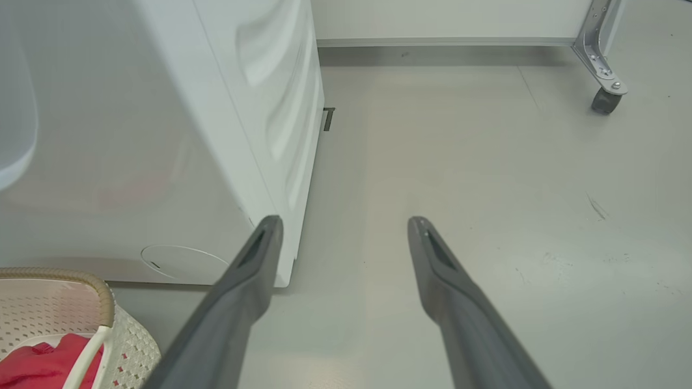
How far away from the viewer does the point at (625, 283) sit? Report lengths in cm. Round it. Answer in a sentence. In this image, the depth of the point at (625, 283) is roughly 41 cm.
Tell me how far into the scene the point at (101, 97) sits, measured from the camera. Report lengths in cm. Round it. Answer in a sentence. The point at (101, 97) appears at a camera distance of 19 cm.
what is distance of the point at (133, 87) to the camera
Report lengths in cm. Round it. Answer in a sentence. Along the camera's viewing axis, the point at (133, 87) is 18 cm out.
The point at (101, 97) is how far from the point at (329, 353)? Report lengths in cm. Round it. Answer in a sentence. Taking depth into account, the point at (329, 353) and the point at (101, 97) are 34 cm apart.
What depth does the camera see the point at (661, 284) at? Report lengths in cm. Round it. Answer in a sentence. The camera is separated from the point at (661, 284) by 41 cm.
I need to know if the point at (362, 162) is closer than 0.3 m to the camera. Nope
